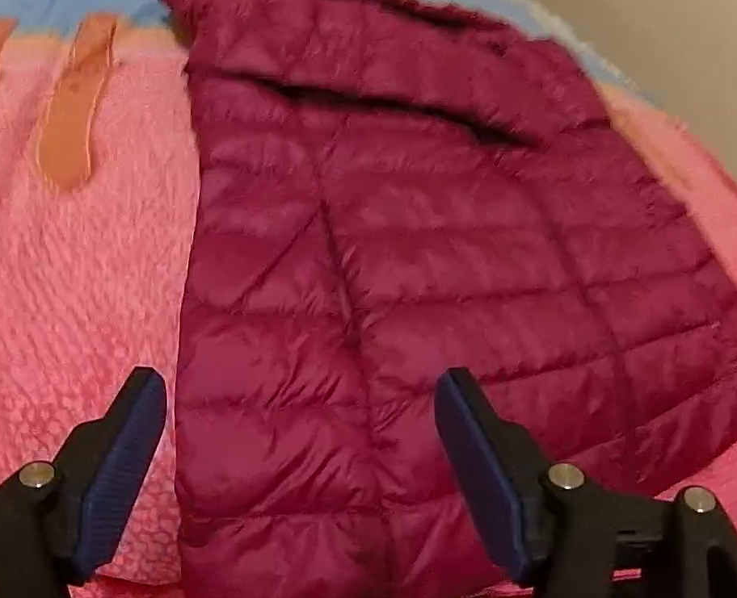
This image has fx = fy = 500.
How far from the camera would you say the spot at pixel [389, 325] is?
0.233 metres
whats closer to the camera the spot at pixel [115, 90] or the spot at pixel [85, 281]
the spot at pixel [85, 281]
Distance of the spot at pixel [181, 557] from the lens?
0.166 metres
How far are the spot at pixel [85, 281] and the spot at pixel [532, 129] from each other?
0.340 metres
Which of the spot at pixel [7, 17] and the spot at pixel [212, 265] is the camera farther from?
the spot at pixel [7, 17]
